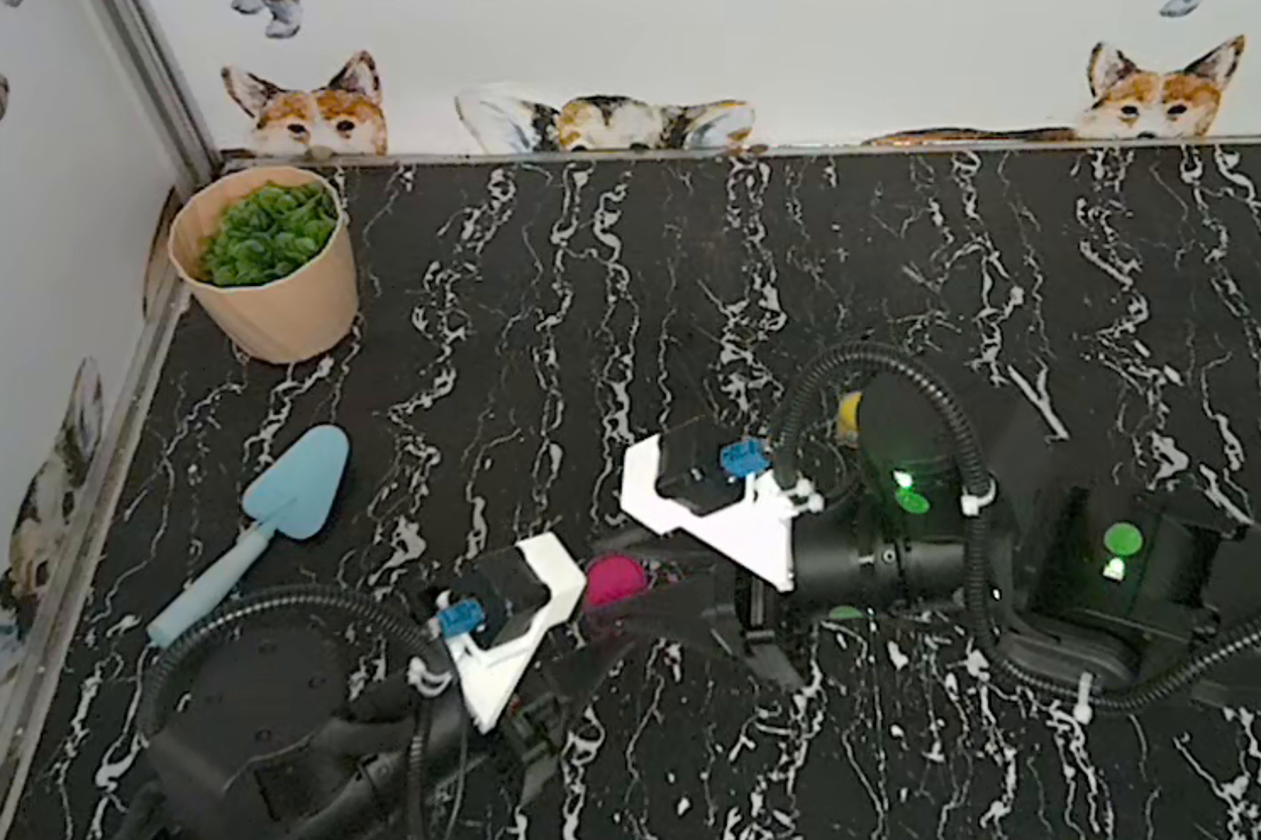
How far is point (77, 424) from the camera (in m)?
1.06
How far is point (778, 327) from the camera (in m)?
1.11
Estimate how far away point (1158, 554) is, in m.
0.53
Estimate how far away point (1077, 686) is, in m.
0.52
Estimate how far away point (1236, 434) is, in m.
1.03
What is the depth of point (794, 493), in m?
0.55
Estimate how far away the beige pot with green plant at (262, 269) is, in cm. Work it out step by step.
Edges: (249, 170), (276, 368)
Actual size: about 16.9 cm
Size in pixels = sqrt((276 - 249)^2 + (368 - 170)^2) = 200 px
Focal length: about 1270 px
Distance from the camera = focal length * actual size / size in pixels = 1270 * 16.9 / 200 = 107.3 cm
